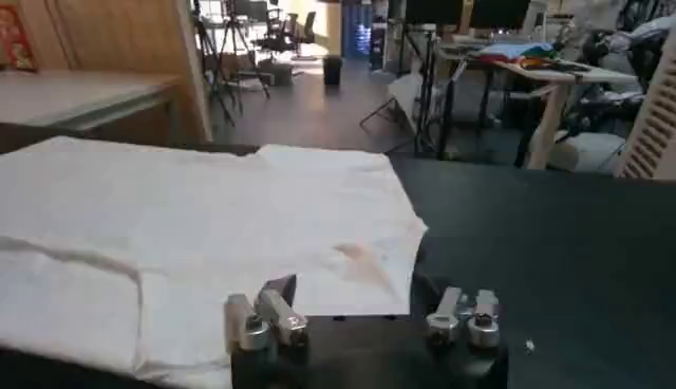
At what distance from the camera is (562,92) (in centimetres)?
136.8

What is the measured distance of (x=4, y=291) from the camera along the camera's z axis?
0.863 ft

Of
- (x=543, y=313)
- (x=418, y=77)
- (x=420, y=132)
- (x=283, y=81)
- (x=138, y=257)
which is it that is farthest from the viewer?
(x=283, y=81)

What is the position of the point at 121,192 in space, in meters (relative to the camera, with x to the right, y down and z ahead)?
(-0.274, -0.008, 0.427)

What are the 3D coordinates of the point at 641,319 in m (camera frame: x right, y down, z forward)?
(0.234, 0.093, 0.264)

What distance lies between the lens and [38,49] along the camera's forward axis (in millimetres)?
1340

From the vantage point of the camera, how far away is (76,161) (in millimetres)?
514

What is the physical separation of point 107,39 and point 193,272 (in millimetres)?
1396

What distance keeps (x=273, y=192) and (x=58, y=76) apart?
3.731ft

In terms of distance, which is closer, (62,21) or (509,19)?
(62,21)

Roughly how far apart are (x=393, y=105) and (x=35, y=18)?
3.05 meters

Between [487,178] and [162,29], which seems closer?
[487,178]

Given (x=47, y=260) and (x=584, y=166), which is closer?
(x=47, y=260)

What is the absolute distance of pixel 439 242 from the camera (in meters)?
0.35

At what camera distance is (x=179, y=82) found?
1135 mm

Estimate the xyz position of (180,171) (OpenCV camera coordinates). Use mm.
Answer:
(-227, -39, 486)

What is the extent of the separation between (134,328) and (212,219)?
15.2 centimetres

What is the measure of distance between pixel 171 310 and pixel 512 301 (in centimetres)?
26.8

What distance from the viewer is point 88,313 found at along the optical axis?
24.9cm

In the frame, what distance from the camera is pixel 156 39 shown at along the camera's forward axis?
1.21 meters

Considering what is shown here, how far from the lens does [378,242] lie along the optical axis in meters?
0.34

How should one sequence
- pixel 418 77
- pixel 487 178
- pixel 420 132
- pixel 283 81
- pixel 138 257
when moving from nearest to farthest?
pixel 138 257 → pixel 487 178 → pixel 420 132 → pixel 418 77 → pixel 283 81

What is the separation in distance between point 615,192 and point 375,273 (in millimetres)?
368
